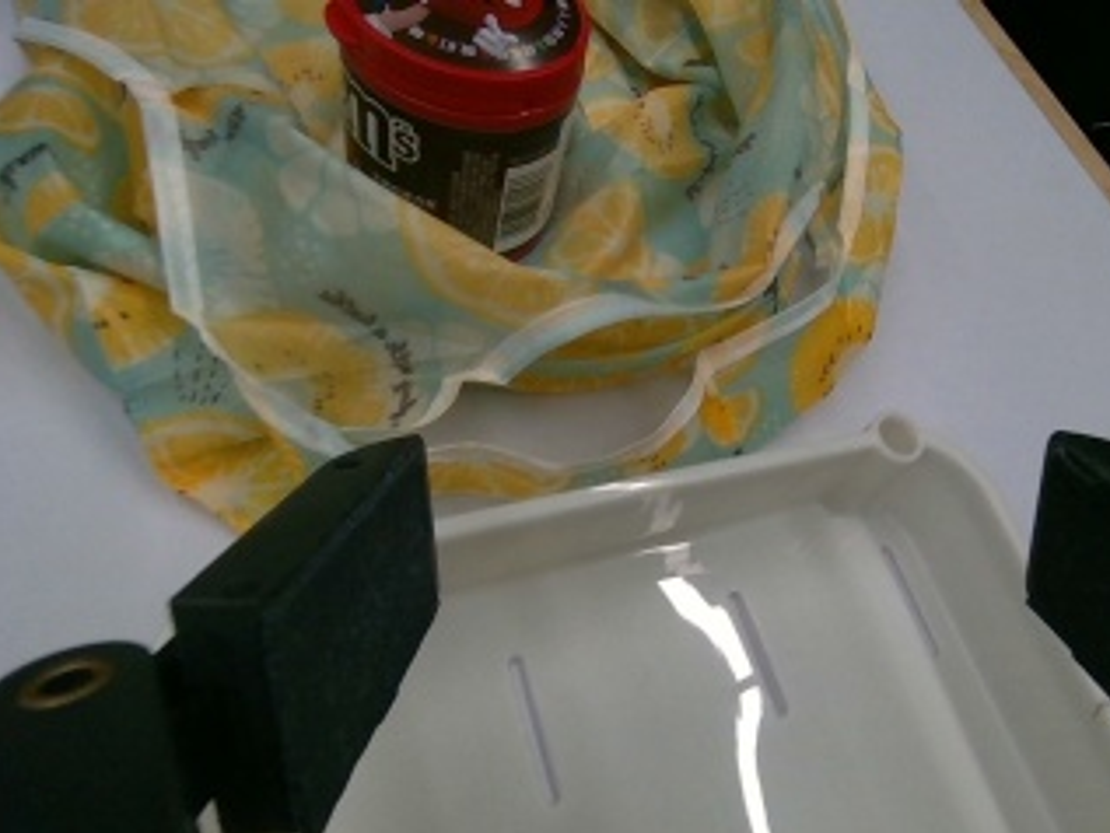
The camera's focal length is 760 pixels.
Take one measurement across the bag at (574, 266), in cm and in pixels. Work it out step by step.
Actual size ~ 24.7 cm
Edges: (1, 266), (884, 266)
Size in the image = 884 - 1 = 883 px
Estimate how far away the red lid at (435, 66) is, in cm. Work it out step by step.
Actual size ~ 5.8 cm
Edges: (348, 66), (583, 66)
Size in the image = 583 - 348 = 235 px
Depth = focal length * actual size / size in the image = 760 * 5.8 / 235 = 18.8 cm
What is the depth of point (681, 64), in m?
0.302
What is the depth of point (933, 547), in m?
0.236
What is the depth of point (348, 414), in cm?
18.7
